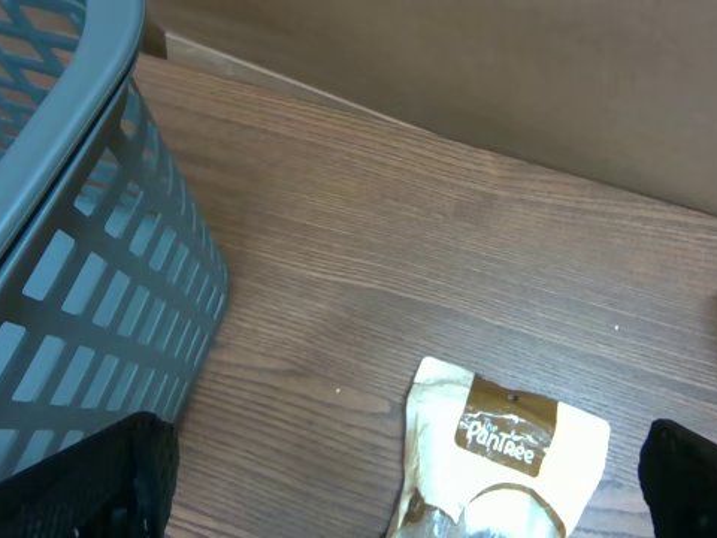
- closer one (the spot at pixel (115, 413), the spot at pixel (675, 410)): spot at pixel (115, 413)
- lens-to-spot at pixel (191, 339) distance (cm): 34.3
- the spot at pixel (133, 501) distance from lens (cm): 8.9
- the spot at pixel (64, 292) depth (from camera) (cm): 19.6
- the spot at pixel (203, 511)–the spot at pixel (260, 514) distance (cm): 4.3
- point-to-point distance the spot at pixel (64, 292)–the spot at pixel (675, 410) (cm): 42.0
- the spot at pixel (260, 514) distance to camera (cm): 36.7
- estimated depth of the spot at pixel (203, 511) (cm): 37.2
